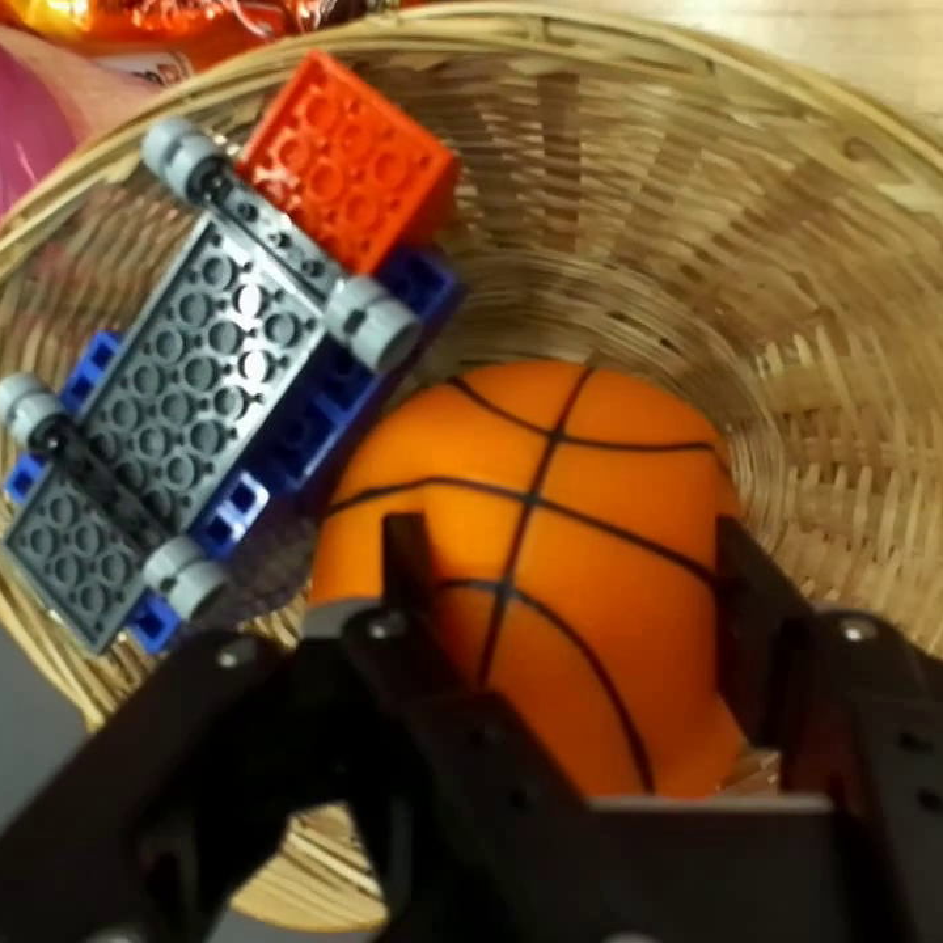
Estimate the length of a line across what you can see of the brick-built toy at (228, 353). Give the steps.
Real span: about 10.5 cm
Opposite edges: (66, 625), (381, 98)
Apparent span = sqrt((381 - 66)^2 + (625 - 98)^2) = 614 px
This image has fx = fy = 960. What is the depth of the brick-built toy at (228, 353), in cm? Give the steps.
Distance from the camera = focal length * real span / apparent span = 960 * 10.5 / 614 = 16.4 cm
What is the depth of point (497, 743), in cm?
9.4
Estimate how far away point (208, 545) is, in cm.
16.2
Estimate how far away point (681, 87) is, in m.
0.15
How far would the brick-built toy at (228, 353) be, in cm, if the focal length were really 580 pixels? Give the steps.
Distance from the camera = focal length * real span / apparent span = 580 * 10.5 / 614 = 9.9 cm
